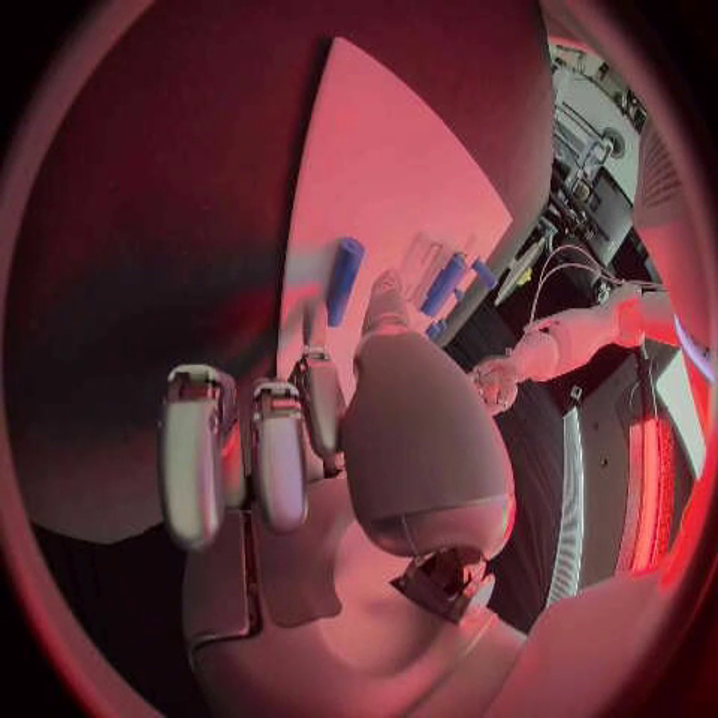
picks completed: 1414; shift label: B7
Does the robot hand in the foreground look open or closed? Partly open
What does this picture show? A robot hand reaches over a pale board with several blue cylindrical pieces on it, under reddish light, with another arm and some equipment off to the right.
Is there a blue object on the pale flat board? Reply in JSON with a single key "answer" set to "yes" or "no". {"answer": "yes"}
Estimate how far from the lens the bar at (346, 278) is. Its depth is about 4.5 inches.
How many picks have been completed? 1414 picks have been completed.
